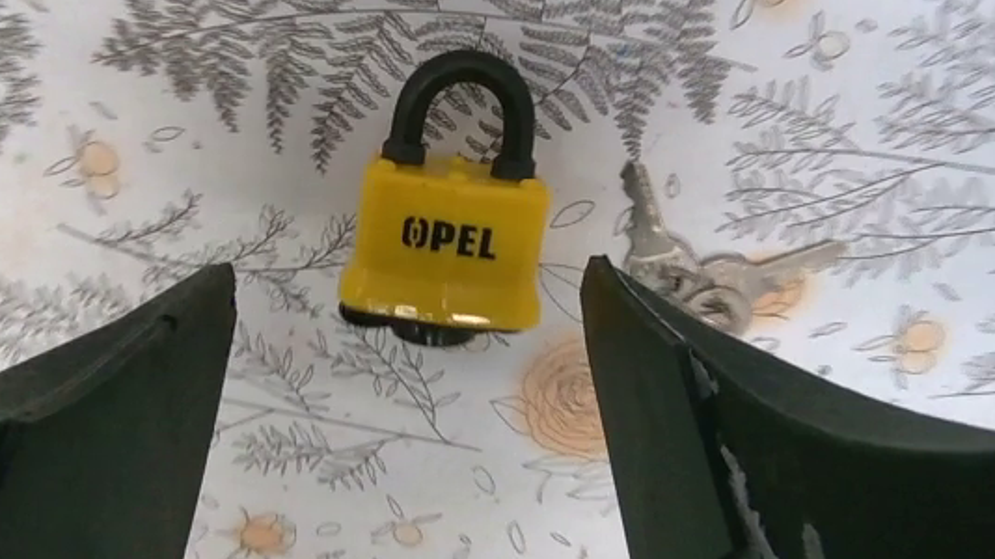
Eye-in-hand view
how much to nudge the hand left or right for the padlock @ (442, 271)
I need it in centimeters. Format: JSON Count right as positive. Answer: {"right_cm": 0.7}
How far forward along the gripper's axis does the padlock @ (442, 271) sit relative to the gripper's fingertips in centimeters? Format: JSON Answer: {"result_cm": 1.3}
